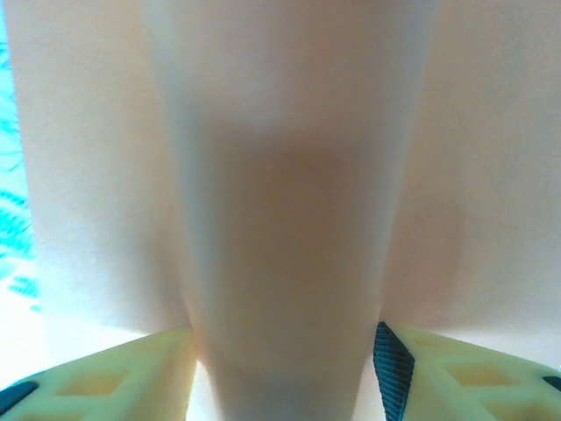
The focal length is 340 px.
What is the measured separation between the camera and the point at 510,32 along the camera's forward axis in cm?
6.6

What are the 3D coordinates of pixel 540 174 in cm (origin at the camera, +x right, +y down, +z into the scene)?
(5.9, -0.8, 7.8)

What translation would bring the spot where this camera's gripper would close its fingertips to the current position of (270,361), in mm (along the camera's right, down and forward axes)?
(-5, 8, 6)

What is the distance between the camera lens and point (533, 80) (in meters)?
0.069

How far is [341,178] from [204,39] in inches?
1.58

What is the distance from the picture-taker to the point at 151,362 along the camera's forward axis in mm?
69

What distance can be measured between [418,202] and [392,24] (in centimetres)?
3.9

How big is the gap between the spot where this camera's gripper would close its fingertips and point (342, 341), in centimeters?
1.6

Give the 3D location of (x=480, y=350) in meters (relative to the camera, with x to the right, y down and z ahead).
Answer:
(0.042, 0.030, 0.072)

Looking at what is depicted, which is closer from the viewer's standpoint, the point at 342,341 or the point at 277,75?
the point at 277,75

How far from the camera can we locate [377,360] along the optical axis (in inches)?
3.56

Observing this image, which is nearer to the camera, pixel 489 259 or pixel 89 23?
pixel 89 23

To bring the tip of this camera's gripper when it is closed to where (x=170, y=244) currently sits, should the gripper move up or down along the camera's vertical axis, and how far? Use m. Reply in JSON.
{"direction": "up", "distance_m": 0.027}

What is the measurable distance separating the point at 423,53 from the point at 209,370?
0.331 ft

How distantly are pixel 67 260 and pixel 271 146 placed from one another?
6.1 centimetres

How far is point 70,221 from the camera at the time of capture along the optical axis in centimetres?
8.3

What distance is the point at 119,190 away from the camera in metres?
0.080

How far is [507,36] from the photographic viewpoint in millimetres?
66

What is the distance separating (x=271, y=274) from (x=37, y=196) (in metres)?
0.059

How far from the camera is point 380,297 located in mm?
93

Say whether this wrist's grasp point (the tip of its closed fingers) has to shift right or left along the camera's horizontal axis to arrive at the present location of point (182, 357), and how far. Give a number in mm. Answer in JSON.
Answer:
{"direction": "left", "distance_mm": 25}

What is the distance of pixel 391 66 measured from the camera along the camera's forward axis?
0.224 ft

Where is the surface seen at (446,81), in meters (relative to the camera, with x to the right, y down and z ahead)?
(0.033, -0.026, 0.069)
